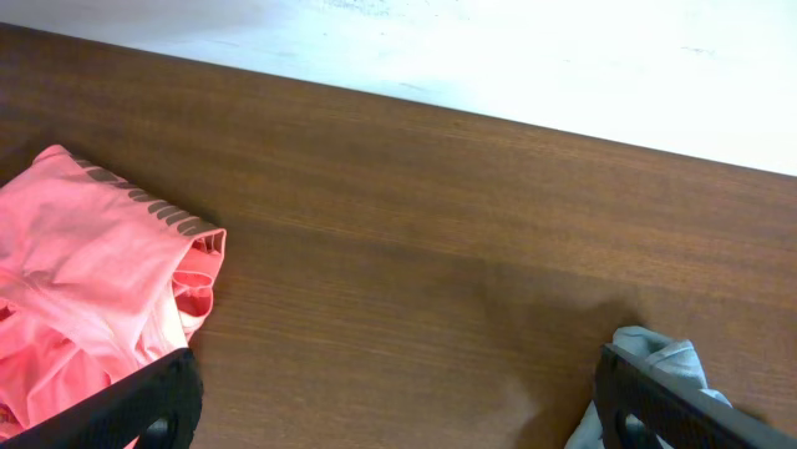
[INFO] fingertips to the salmon-pink cloth garment near column 112, row 257 along approach axis (cm): 18.6
[INFO] the salmon-pink cloth garment near column 112, row 257 left-right offset (cm; count right as positive): -21.3
